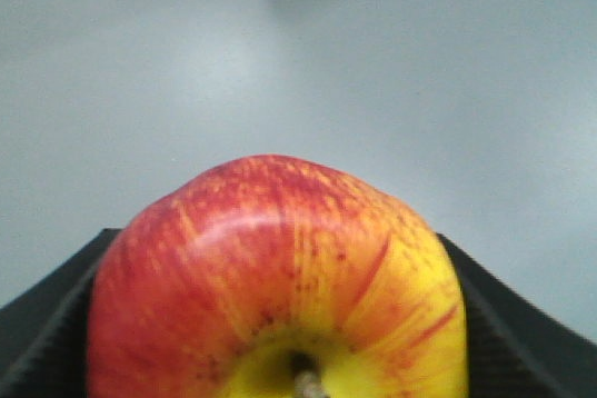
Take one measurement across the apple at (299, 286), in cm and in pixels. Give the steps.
Actual size ≈ 6.5 cm
Opposite edges: (95, 286), (459, 286)
Size in pixels = 459 - 95 = 364 px
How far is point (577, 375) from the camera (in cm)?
7.7
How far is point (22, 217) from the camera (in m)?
1.336
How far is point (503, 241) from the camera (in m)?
1.142
